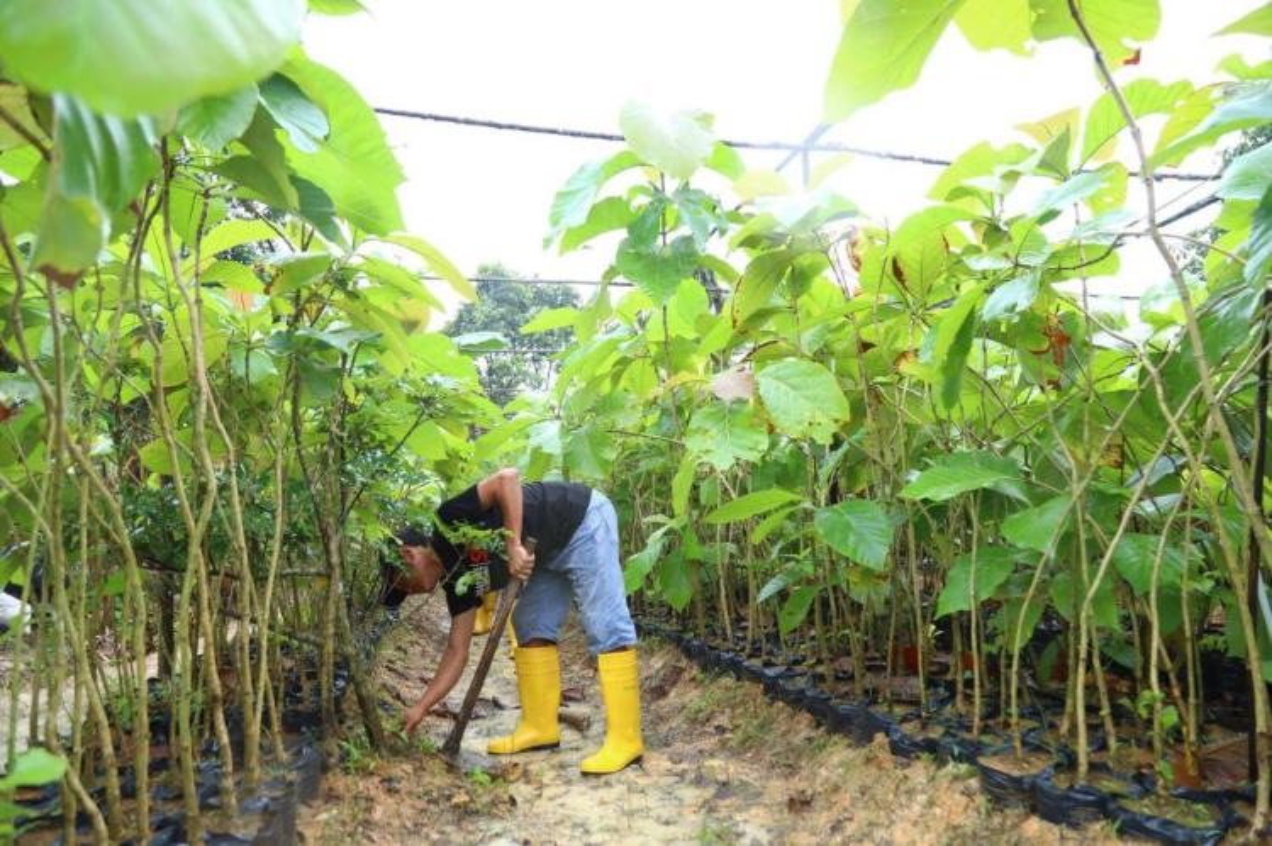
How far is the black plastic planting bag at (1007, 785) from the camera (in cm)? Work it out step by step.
Edge pixels: (976, 763), (1033, 804)
True size ≈ 12.5 cm
Size in pixels = √((1033 - 976)² + (804 - 763)²) = 70 px
Focal length ≈ 860 px
Distance from the camera = focal length × true size / size in pixels = 860 × 12.5 / 70 = 153.6 cm
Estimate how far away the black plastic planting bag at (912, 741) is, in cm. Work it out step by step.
Edge pixels: (885, 733), (938, 751)
True size ≈ 12.3 cm
Size in pixels = √((938 - 885)² + (751 - 733)²) = 56 px
Distance from the camera = focal length × true size / size in pixels = 860 × 12.3 / 56 = 188.9 cm
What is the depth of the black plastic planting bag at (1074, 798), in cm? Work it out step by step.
Edge pixels: (1030, 789), (1103, 817)
True size ≈ 12.6 cm
Size in pixels = √((1103 - 1030)² + (817 - 789)²) = 78 px
Distance from the camera = focal length × true size / size in pixels = 860 × 12.6 / 78 = 138.9 cm
